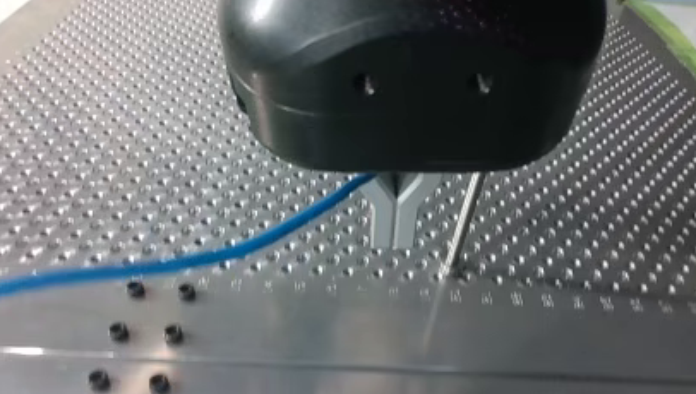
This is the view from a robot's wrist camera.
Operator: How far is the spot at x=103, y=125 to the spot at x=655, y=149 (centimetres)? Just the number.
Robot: 49.5
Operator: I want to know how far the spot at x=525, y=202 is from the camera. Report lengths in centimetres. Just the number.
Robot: 41.0
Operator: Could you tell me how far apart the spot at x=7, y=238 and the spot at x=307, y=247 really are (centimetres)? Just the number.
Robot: 19.3
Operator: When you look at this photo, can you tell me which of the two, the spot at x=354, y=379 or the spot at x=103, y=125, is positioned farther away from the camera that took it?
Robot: spot at x=103, y=125
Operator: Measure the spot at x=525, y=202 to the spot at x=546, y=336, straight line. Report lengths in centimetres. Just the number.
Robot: 12.8
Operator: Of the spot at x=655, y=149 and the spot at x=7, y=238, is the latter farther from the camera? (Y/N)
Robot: N.
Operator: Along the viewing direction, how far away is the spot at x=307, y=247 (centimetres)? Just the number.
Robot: 35.3
